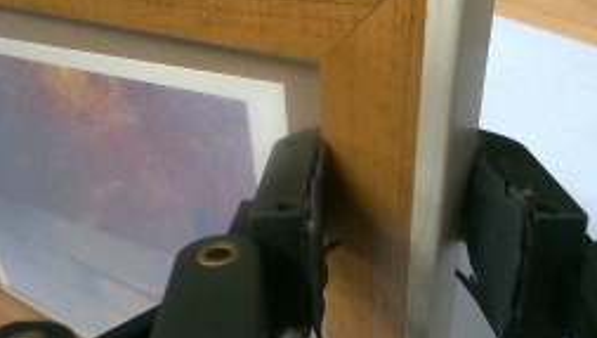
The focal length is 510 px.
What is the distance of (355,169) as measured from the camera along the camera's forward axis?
0.088 meters

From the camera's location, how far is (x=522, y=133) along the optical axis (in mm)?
265

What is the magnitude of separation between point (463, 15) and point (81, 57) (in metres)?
0.104

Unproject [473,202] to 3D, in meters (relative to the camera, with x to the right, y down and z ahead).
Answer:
(0.031, 0.006, 0.089)

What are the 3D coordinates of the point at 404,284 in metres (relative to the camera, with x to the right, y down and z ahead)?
(0.019, 0.020, 0.089)

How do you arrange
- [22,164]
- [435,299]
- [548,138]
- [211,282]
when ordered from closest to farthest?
[211,282] → [435,299] → [22,164] → [548,138]

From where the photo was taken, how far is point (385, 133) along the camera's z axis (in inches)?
3.18

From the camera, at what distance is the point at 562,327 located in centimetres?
7.2

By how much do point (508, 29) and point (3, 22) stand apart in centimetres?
27.9

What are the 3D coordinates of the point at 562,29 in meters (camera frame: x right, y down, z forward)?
(0.180, -0.095, 0.330)

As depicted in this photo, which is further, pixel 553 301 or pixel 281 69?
pixel 281 69

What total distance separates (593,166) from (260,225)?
22.7 cm

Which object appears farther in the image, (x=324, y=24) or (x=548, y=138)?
(x=548, y=138)

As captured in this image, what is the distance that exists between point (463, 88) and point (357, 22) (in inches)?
0.75

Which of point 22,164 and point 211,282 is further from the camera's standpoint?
point 22,164

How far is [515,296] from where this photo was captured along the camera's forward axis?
0.244 feet

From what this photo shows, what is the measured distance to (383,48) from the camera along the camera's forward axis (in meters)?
0.075

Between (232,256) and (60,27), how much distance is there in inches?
3.67

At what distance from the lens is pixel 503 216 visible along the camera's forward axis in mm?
77

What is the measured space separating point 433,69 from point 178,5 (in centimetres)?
5.0

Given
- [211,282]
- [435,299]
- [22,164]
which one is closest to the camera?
[211,282]

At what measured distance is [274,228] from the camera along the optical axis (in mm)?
72

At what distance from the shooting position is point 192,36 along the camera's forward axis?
0.097 m
